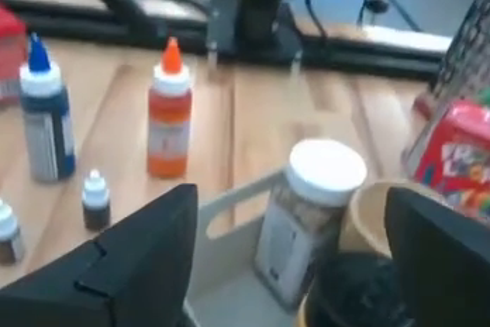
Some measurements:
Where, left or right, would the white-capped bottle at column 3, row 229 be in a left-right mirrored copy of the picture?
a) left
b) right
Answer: b
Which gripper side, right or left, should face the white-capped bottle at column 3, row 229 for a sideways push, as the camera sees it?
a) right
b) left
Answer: b
